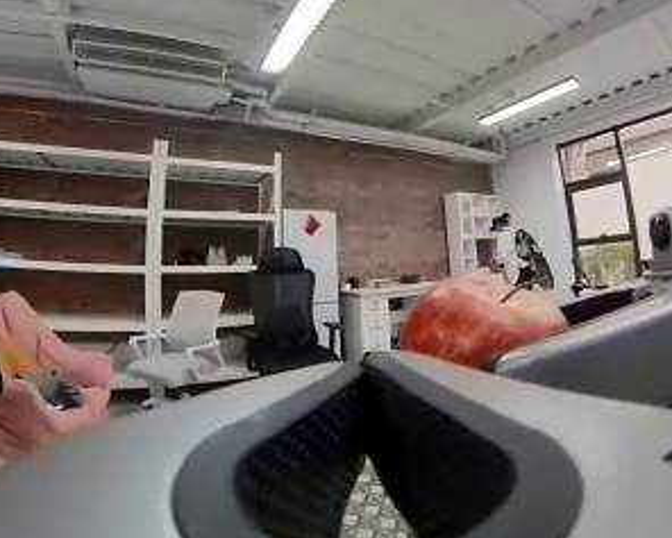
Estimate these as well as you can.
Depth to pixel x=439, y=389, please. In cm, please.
About 8.0cm.

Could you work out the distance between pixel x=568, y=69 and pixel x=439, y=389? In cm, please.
About 395.1cm.

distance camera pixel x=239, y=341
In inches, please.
Close to 98.3in.

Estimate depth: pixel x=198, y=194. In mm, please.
It's 2835mm away.

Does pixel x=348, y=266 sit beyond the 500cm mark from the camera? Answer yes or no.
No.

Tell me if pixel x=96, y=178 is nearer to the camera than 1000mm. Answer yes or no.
No.

